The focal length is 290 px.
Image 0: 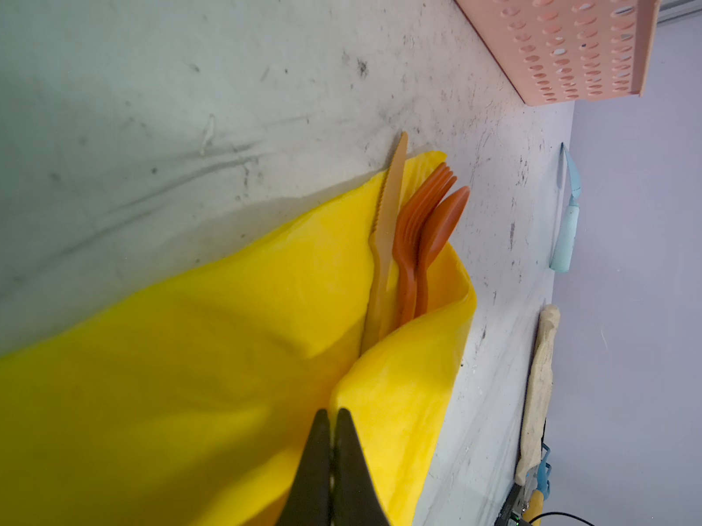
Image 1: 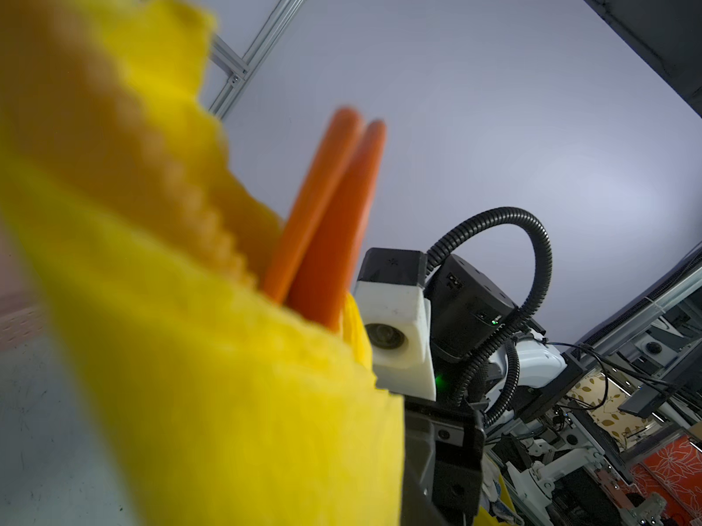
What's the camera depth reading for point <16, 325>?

29.6cm

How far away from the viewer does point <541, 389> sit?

41.9cm

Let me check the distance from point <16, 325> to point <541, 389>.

63.4cm

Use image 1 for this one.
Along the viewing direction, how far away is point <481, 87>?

66.1cm

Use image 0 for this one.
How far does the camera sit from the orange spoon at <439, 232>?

14.6cm

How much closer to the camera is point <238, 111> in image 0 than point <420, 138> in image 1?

62.2cm

